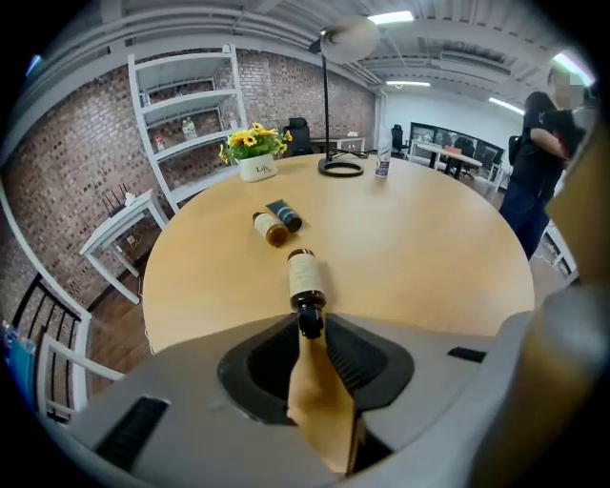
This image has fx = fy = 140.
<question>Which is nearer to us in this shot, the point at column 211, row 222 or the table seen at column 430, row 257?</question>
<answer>The table seen at column 430, row 257</answer>
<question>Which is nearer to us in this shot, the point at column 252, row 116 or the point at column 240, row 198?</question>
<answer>The point at column 240, row 198</answer>
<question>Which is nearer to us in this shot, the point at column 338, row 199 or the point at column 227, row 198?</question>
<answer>The point at column 338, row 199</answer>
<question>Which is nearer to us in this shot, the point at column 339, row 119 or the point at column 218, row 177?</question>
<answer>The point at column 218, row 177</answer>
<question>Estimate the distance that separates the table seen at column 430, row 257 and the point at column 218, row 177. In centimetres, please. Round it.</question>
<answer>176 cm</answer>
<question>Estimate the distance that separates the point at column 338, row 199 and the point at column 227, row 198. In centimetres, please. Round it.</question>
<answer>30 cm</answer>
